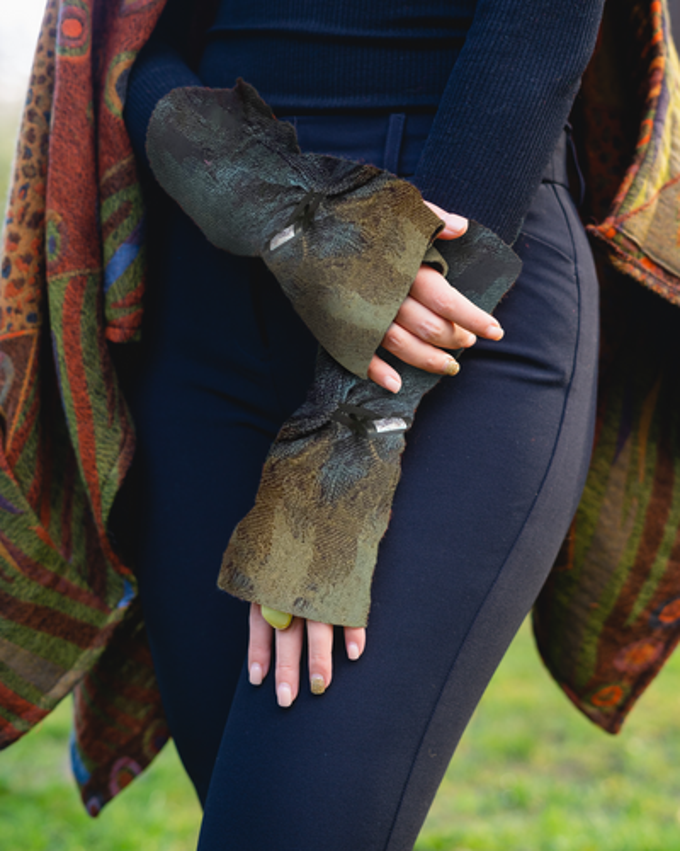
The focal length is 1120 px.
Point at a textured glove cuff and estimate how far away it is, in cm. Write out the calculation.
Location: (296, 211)
Edge pixels: (160, 102), (402, 300)
Size in the image = sqrt((402 - 160)^2 + (300 - 102)^2) = 313 px
Real size ≈ 22.0 cm
Depth = focal length * real size / size in the image = 1120 * 22.0 / 313 = 78.7 cm
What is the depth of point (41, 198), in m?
0.964
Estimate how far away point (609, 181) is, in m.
1.020
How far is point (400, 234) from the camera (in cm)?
77.2
